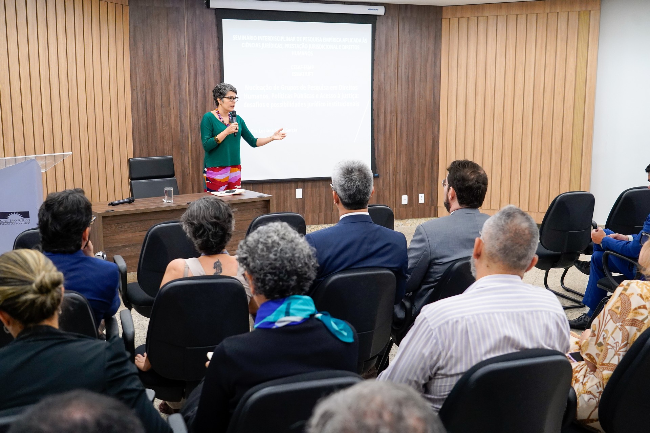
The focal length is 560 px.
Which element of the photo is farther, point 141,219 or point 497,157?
point 497,157

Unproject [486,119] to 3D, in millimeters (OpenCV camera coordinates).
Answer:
(2101, -1253, 7305)

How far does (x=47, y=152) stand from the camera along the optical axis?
18.4ft

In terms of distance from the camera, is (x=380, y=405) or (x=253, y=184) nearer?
(x=380, y=405)

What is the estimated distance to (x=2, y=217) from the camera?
11.4 ft

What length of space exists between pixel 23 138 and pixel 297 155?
3.04 metres

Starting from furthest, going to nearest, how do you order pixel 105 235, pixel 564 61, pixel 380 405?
pixel 564 61 > pixel 105 235 > pixel 380 405

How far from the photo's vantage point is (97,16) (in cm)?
581

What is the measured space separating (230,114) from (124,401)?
13.3 ft

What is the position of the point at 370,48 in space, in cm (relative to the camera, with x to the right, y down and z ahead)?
(58, -211, 707)

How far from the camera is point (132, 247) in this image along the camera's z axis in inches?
183

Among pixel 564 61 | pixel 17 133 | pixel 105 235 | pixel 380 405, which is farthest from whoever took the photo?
pixel 564 61

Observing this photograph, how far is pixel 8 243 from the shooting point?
350 centimetres

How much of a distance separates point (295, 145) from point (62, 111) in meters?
2.65

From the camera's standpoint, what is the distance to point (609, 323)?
1.79m

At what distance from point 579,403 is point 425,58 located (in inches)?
239

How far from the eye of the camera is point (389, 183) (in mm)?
7484

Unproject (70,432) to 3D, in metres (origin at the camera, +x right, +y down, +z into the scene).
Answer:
(-0.33, 0.28, 0.72)

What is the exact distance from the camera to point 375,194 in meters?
7.48

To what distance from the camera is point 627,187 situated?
670 cm

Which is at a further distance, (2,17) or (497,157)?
(497,157)

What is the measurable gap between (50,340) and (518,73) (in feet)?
22.5

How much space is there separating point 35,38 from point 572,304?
17.6 ft
